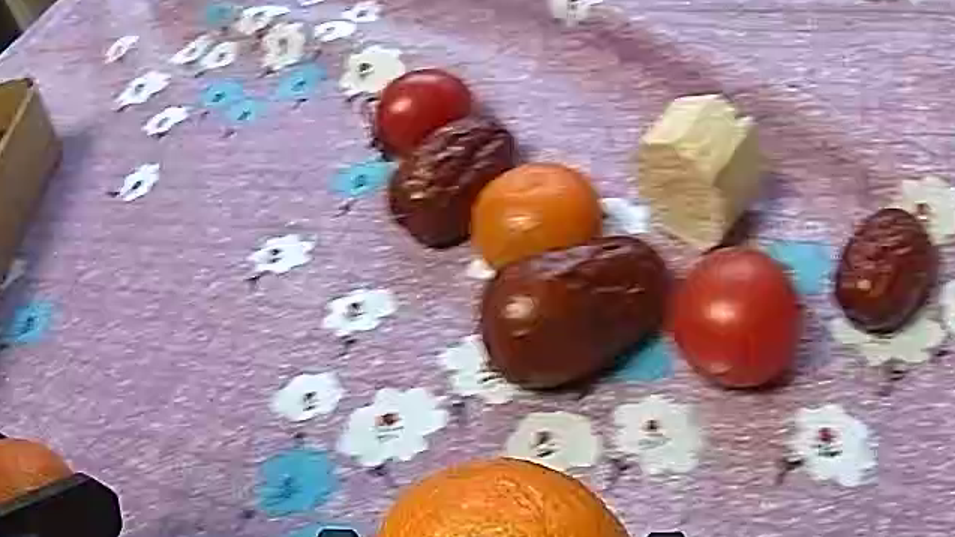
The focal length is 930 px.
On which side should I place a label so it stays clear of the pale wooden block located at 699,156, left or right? left
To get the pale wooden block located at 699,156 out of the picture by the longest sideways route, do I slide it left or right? left
